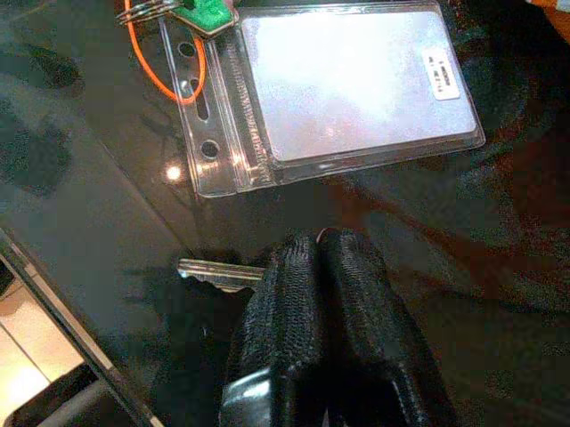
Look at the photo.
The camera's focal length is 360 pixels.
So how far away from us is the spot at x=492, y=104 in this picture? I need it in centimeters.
14.4
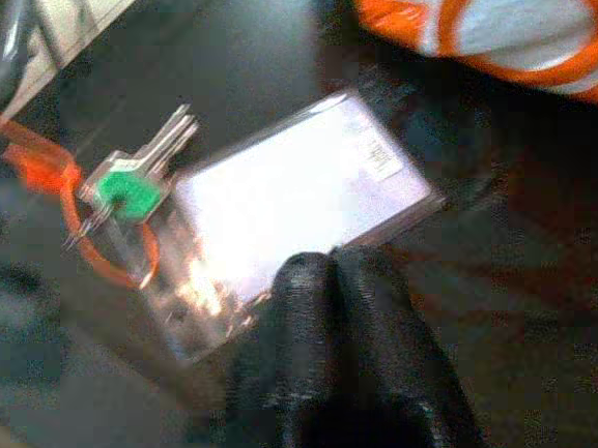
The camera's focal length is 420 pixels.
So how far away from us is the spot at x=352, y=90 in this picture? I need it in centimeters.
20.5
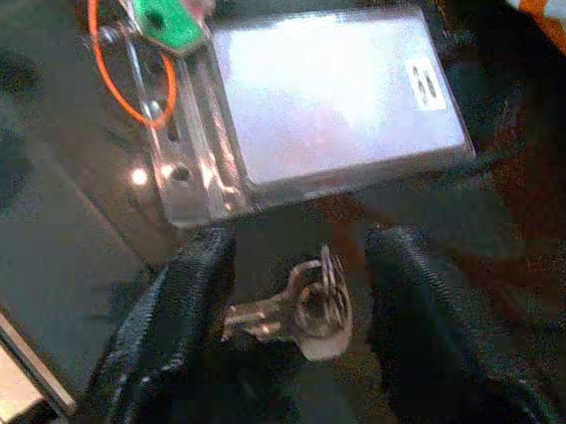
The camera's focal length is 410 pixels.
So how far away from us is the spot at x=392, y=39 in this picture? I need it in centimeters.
14.1
